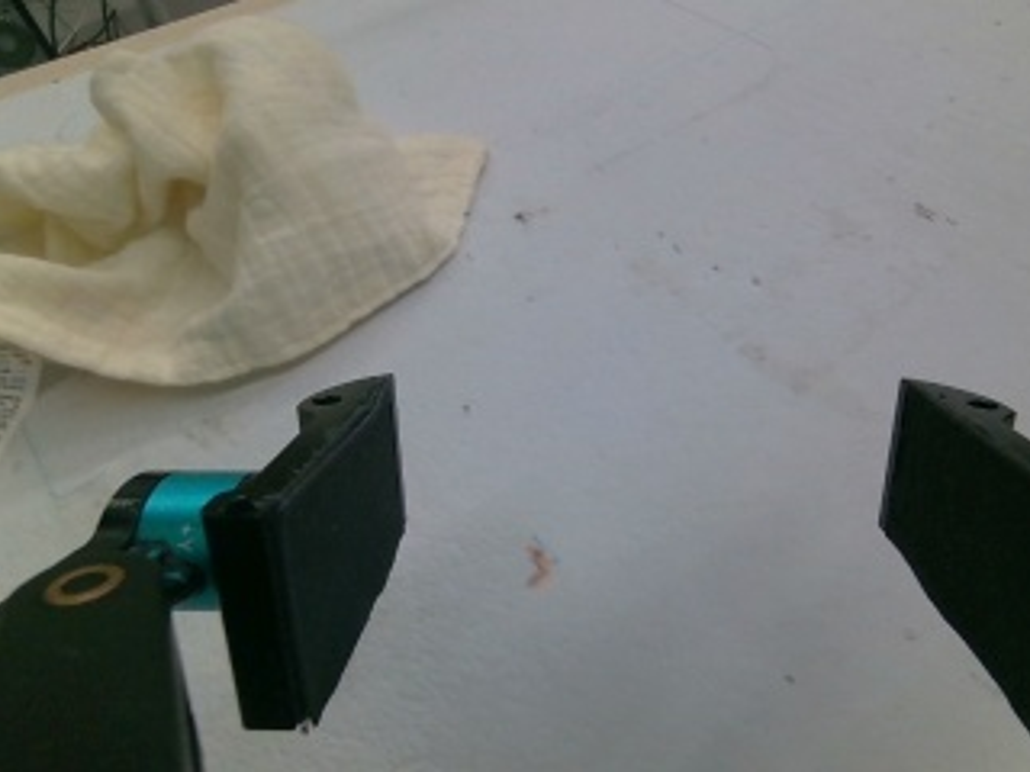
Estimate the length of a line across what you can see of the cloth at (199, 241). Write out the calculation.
Actual size ≈ 9.5 cm
Edge pixels: (91, 80), (279, 361)
Apparent size = √((279 − 91)² + (361 − 80)²) = 338 px
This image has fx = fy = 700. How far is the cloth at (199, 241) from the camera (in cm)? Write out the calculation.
Depth = focal length × actual size / apparent size = 700 × 9.5 / 338 = 19.7 cm
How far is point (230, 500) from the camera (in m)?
0.069
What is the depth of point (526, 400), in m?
0.206
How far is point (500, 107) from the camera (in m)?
0.311
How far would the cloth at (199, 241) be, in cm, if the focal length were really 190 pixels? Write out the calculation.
Depth = focal length × actual size / apparent size = 190 × 9.5 / 338 = 5.3 cm
